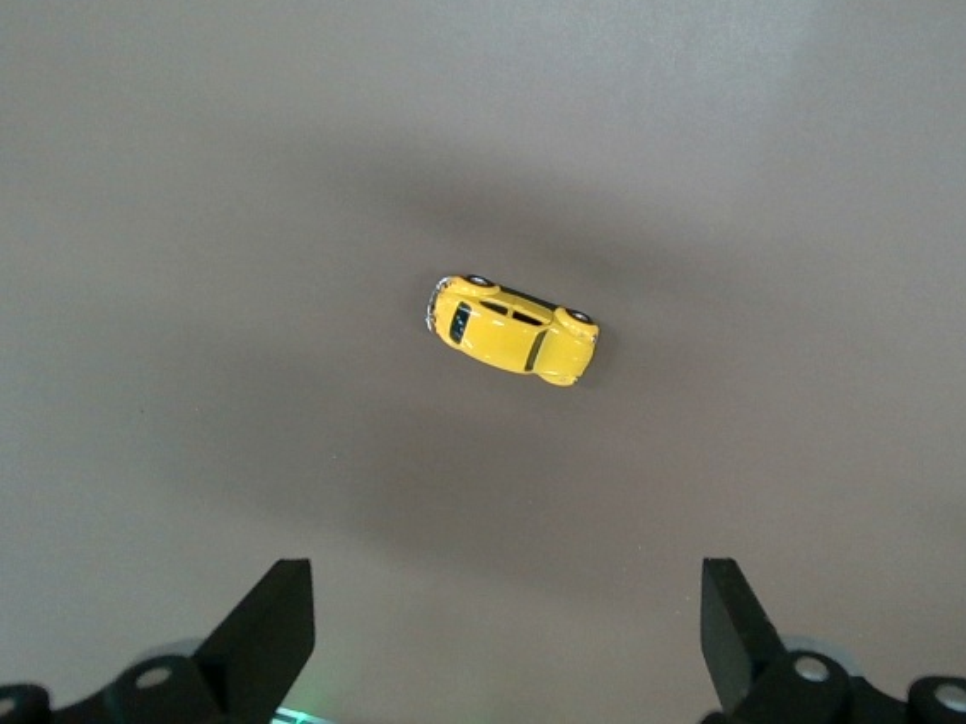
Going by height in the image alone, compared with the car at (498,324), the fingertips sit lower.
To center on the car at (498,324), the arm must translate left.
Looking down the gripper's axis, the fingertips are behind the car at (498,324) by 240 mm.
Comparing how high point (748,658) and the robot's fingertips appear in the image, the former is lower.
